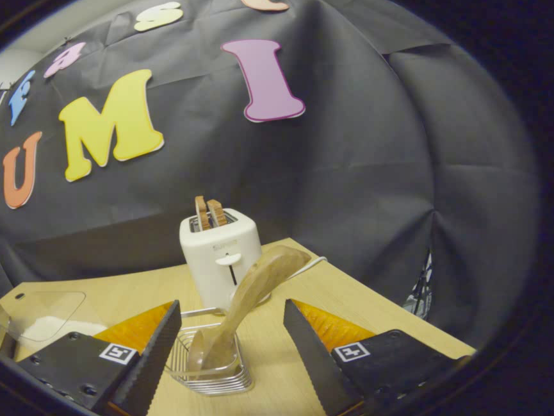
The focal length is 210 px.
estimated depth of the white toaster at [221, 256]: 290 mm
pixel [344, 235] camera distance: 595 mm
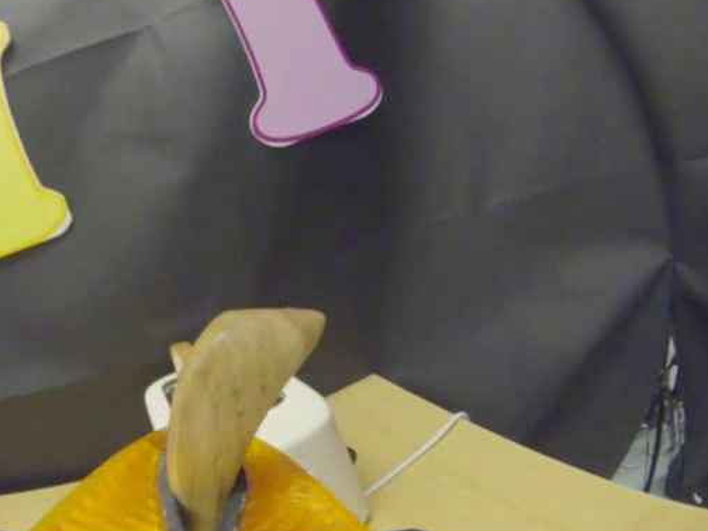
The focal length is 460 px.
estimated depth of the wooden spoon at [228, 413]: 97 mm
pixel [66, 231] camera distance: 399 mm
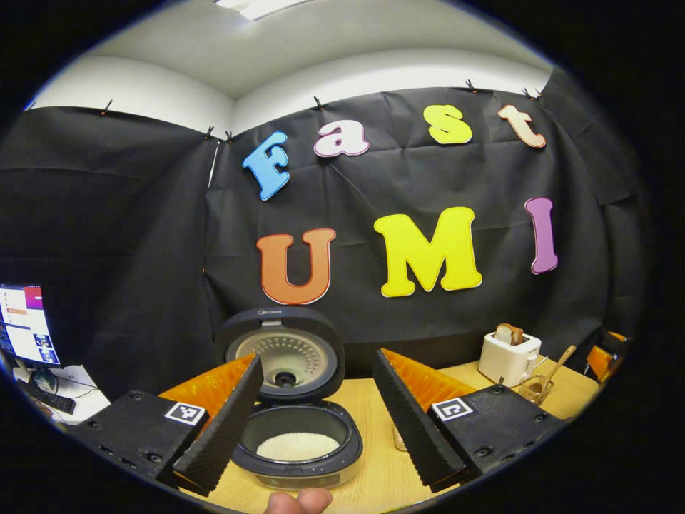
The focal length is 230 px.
estimated depth of pixel [306, 415]: 325 mm
pixel [265, 204] camera distance: 848 mm
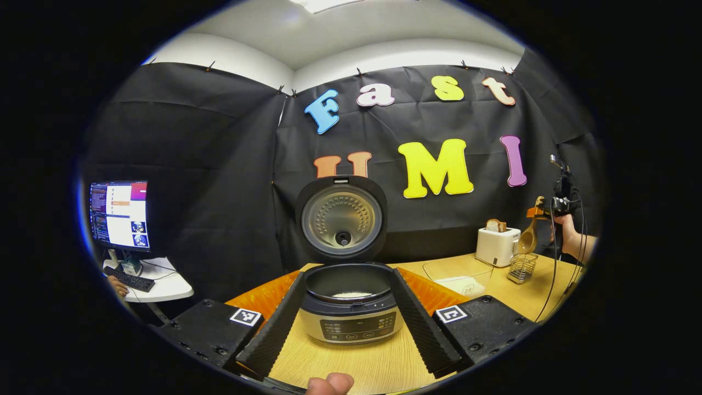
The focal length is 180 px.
estimated depth of the open cooker at [351, 307]: 207 mm
pixel [483, 127] camera distance: 584 mm
